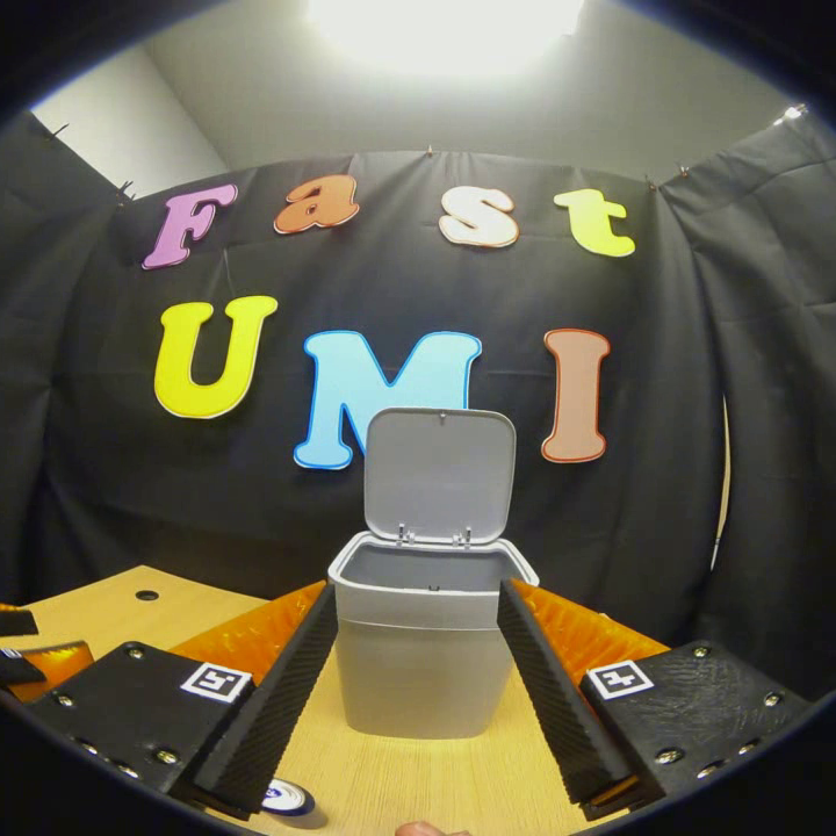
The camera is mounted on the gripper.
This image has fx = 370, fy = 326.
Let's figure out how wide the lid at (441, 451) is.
191 mm or so.
